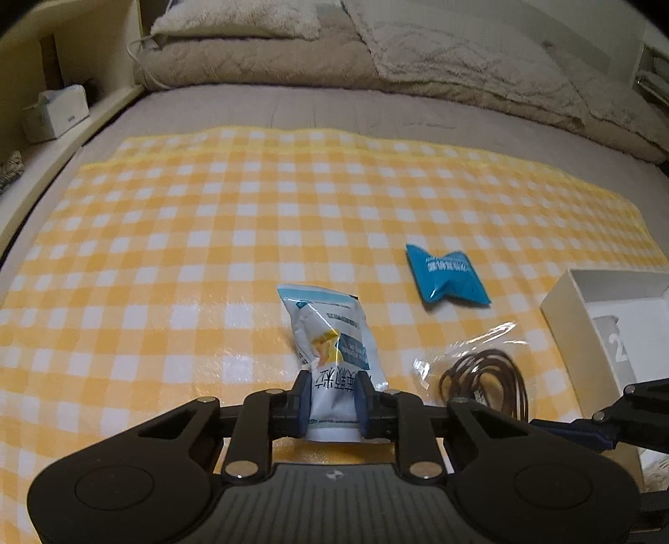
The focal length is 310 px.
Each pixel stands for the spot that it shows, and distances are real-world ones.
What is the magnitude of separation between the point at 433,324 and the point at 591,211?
41.2 cm

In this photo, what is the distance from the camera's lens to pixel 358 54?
516 millimetres

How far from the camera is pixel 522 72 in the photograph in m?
0.550

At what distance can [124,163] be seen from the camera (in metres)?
0.300

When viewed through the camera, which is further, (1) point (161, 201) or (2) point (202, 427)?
(1) point (161, 201)

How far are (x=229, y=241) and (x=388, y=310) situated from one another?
0.461ft

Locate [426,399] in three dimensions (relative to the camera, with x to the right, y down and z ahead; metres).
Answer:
(0.061, 0.061, 0.192)

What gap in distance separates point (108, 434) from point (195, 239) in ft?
0.559

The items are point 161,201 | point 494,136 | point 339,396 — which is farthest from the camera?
point 494,136

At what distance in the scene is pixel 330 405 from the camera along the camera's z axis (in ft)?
0.433

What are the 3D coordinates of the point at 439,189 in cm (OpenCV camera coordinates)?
(12.5, -13.7, 33.6)

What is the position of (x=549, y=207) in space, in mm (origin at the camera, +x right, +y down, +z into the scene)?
(304, -138, 348)

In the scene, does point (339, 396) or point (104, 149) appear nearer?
point (339, 396)

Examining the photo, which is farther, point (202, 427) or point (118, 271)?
point (118, 271)

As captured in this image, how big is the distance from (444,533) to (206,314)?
0.197 metres

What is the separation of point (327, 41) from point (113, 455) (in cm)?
77.9

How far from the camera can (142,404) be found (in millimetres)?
157

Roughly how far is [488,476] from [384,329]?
6.69 inches

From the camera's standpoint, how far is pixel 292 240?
0.259m

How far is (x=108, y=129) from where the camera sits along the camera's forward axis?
37.1 centimetres

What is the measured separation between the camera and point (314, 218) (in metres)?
0.280

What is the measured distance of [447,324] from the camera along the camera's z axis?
0.231 metres

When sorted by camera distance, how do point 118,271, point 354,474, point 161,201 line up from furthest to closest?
point 161,201
point 118,271
point 354,474
